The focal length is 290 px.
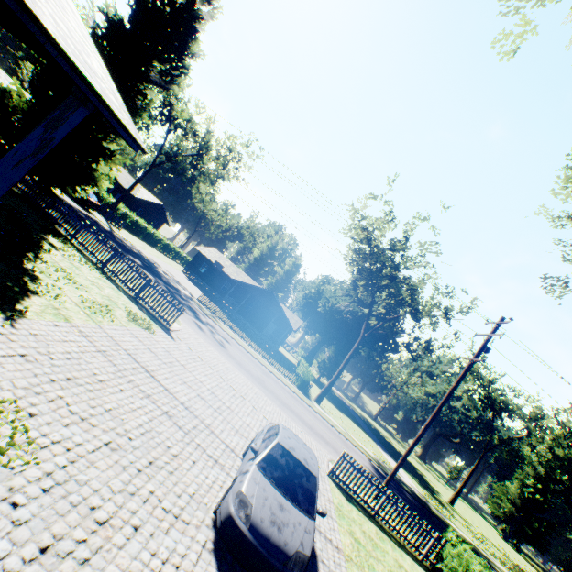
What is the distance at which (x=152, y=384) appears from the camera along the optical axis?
8.73 m

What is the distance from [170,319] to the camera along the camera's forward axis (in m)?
14.9

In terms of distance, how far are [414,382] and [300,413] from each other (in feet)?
228

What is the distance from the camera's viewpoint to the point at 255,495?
18.6 feet

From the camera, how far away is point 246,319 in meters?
45.3

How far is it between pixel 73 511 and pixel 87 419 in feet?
6.33

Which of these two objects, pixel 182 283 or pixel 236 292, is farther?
pixel 236 292

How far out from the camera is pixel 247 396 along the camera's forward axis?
14.5 metres

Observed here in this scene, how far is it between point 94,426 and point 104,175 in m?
16.3

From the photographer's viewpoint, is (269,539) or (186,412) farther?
(186,412)

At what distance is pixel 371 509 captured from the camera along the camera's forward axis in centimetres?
1292

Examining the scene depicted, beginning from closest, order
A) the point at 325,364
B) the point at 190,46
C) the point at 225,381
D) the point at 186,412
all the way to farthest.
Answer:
1. the point at 186,412
2. the point at 225,381
3. the point at 190,46
4. the point at 325,364

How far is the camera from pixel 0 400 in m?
4.66

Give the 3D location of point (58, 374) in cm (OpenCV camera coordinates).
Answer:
(-476, 185, 619)

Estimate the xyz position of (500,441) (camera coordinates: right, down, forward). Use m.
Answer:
(28.94, 20.92, 39.38)

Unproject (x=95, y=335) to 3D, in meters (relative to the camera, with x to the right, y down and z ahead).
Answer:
(-5.64, 1.49, 8.77)

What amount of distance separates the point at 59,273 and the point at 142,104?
12842 mm

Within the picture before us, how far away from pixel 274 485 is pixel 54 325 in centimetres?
671

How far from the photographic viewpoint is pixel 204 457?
7.44m

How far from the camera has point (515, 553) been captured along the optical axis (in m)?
47.9

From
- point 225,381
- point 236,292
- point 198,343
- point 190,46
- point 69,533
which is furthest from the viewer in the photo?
point 236,292

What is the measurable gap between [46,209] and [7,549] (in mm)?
18018

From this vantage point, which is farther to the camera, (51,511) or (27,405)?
(27,405)
